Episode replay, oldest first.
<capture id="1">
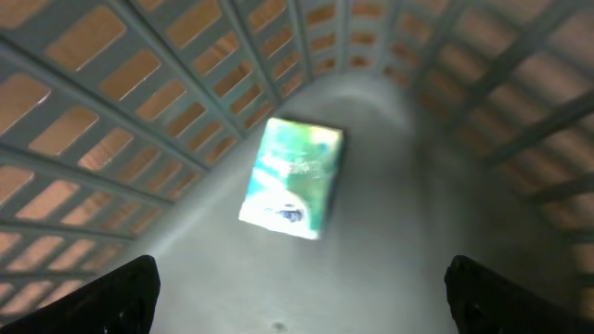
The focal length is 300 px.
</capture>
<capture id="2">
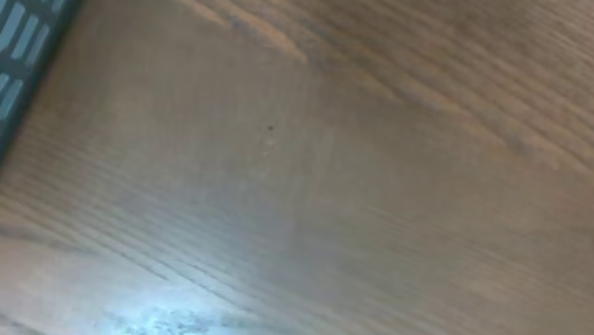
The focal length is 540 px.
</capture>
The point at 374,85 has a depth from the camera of 39.8cm.
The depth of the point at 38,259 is 38.6cm.
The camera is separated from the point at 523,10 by 40.4cm.
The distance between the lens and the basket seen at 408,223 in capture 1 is 20.5cm.
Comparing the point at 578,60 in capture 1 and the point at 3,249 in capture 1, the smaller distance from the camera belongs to the point at 578,60 in capture 1.
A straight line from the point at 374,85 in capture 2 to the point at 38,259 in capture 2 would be 26.7cm long.
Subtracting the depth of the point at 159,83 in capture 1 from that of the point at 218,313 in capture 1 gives 7.0cm.
